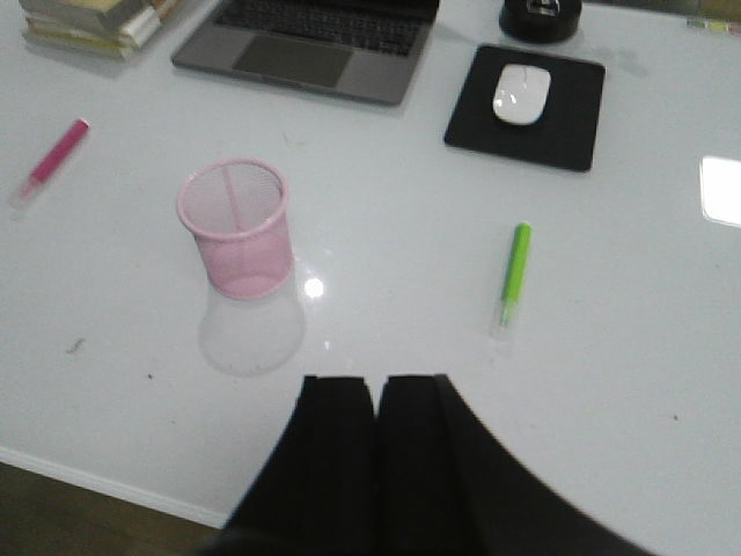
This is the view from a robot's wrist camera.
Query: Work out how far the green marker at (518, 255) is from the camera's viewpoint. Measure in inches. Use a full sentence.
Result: Along the camera's viewing axis, the green marker at (518, 255) is 21.0in out.
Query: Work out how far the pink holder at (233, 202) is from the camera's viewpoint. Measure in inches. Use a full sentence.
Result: Along the camera's viewing axis, the pink holder at (233, 202) is 20.5in out.
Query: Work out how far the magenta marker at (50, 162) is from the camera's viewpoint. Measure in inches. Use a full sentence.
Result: Along the camera's viewing axis, the magenta marker at (50, 162) is 24.0in out.
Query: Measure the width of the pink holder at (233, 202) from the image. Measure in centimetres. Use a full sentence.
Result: The pink holder at (233, 202) is approximately 7.9cm in width.
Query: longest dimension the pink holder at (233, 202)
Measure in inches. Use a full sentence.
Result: The length of the pink holder at (233, 202) is about 4.8in.
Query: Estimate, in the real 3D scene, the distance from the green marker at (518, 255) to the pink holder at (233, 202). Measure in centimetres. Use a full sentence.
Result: The estimated distance from the pink holder at (233, 202) to the green marker at (518, 255) is 26.8cm.
